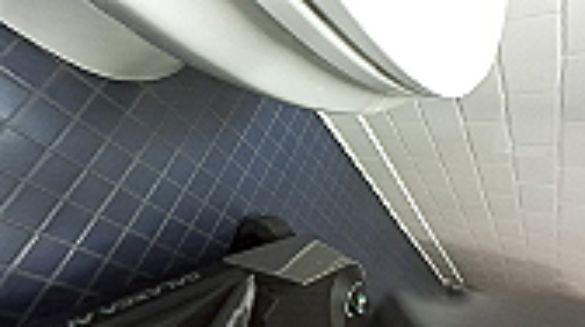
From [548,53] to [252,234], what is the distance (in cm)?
58.7

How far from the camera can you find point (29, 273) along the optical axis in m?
0.419

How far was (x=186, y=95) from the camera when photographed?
0.574m

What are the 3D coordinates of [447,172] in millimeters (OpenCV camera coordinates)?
(447, 1, 873)

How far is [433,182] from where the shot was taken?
37.51 inches

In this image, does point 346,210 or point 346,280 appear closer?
point 346,280

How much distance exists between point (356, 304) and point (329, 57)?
42.6 cm

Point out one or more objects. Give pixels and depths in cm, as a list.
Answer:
- toilet [262, 53]: 16.0 cm
- dark blue tiled floor [106, 175]: 48.2 cm

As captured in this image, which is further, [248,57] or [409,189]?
[409,189]

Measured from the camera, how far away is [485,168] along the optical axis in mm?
788

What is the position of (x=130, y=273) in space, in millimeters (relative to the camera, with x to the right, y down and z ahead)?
(-262, 169, 516)

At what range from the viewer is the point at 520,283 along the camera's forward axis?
55.12 inches

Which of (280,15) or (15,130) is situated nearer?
(280,15)

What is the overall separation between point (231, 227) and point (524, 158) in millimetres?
669

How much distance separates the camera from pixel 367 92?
205 mm

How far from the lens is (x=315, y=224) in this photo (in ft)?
2.892

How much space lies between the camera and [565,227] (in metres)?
0.866

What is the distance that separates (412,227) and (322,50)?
1335mm
